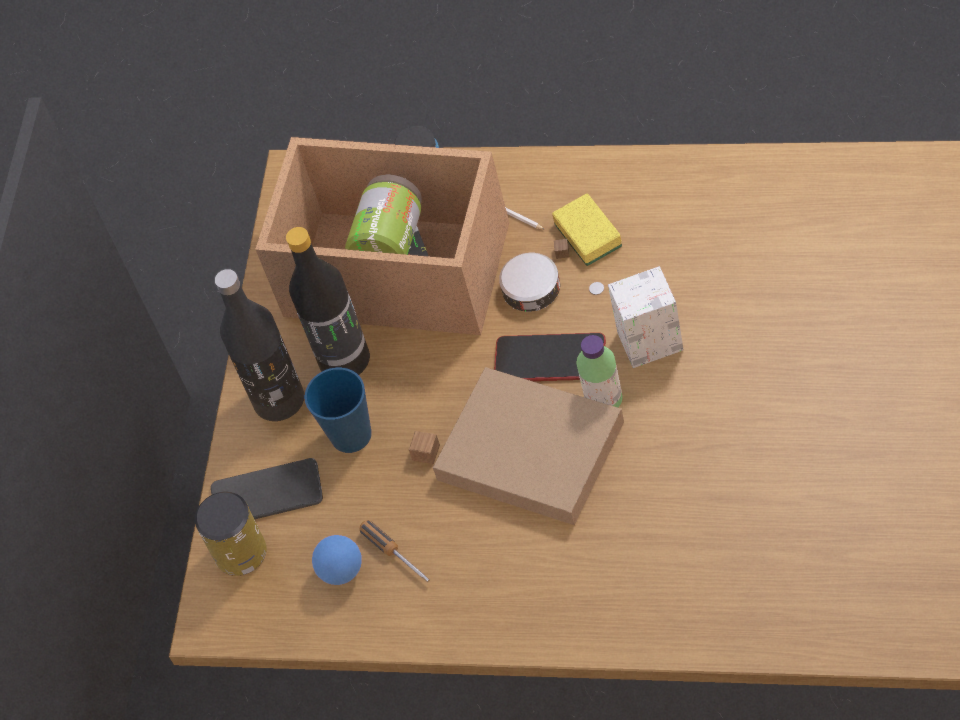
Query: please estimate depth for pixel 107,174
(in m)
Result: Maybe 4.56 m.
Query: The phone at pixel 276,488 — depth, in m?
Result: The phone at pixel 276,488 sits about 3.20 m away.
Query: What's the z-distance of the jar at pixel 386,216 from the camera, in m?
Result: Maybe 3.23 m.
